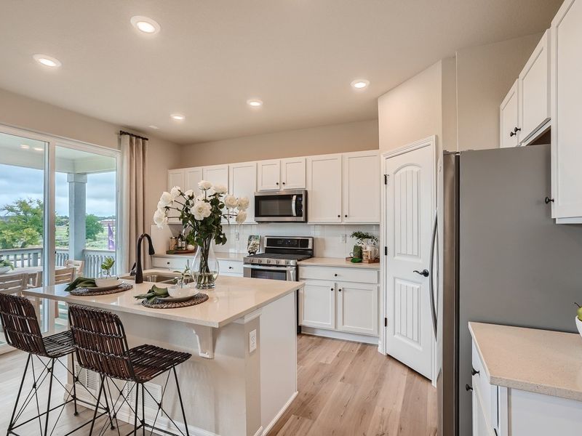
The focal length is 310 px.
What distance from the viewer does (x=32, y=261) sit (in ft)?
11.6

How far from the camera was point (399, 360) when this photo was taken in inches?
118

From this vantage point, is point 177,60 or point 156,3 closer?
point 156,3

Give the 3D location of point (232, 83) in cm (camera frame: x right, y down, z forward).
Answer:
(-57, -131, 304)

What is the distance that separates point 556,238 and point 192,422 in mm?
2215

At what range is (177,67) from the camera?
2.72m

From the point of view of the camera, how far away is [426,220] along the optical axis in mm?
2624

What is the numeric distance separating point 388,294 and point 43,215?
3.93 meters

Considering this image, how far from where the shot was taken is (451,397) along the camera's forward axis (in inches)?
59.8

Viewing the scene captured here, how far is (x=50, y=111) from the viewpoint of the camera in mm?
3608

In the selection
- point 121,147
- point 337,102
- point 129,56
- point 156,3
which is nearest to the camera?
point 156,3

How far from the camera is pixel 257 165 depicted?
175 inches

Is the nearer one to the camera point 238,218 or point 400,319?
point 238,218

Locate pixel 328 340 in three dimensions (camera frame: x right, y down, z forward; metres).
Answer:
(0.44, 1.44, 3.64)

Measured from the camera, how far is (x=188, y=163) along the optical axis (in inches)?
215

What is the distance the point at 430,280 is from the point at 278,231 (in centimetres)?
279

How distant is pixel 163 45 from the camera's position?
7.77ft

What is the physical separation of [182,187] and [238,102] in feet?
6.83

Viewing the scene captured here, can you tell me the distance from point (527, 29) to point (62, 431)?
13.5 feet

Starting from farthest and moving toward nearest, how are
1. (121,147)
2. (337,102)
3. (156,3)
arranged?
(121,147) > (337,102) > (156,3)

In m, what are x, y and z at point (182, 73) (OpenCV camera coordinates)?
(-0.98, -1.30, 2.83)

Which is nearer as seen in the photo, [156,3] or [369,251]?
[156,3]

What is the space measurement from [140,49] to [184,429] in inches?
107
